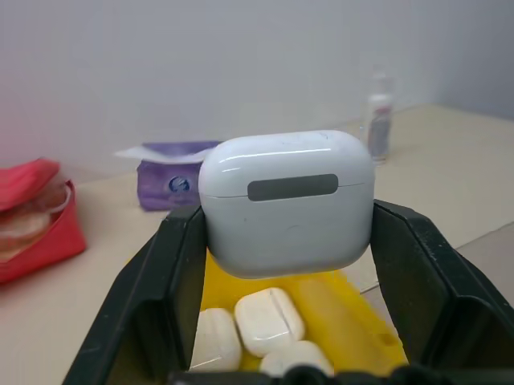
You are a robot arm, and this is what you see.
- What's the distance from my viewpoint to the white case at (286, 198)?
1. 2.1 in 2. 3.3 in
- 2.
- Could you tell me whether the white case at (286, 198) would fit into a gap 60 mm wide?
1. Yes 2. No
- 1.
